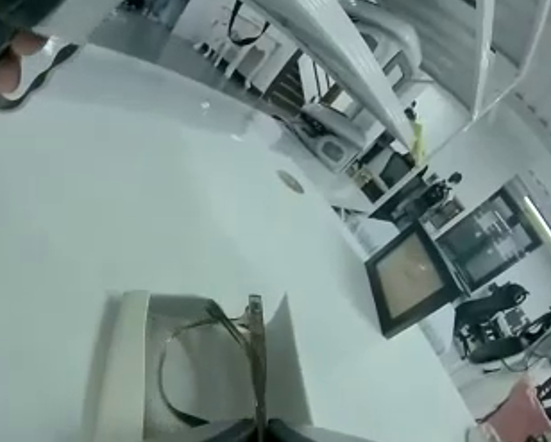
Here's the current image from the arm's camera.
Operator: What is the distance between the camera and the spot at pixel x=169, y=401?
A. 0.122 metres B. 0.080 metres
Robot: A
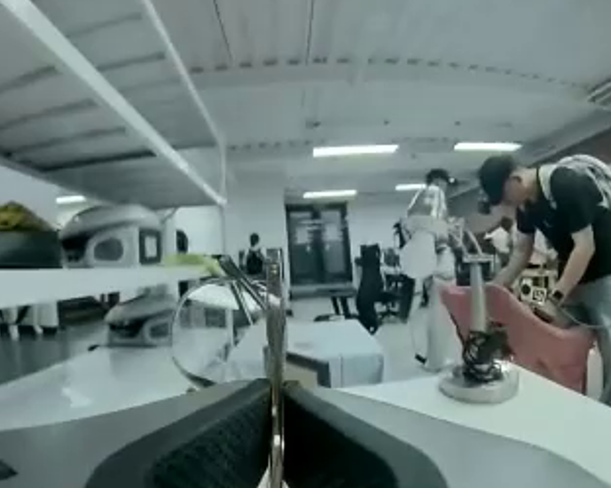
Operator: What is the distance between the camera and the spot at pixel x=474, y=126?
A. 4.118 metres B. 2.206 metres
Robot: A
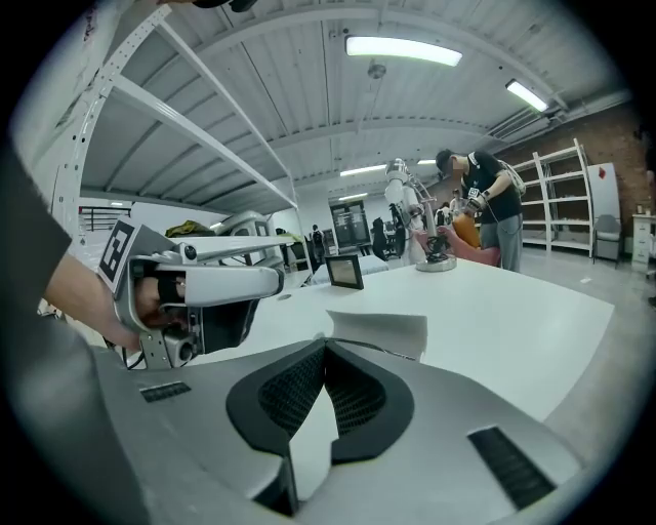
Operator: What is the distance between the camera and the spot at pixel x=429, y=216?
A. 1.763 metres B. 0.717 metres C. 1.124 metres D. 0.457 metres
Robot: D
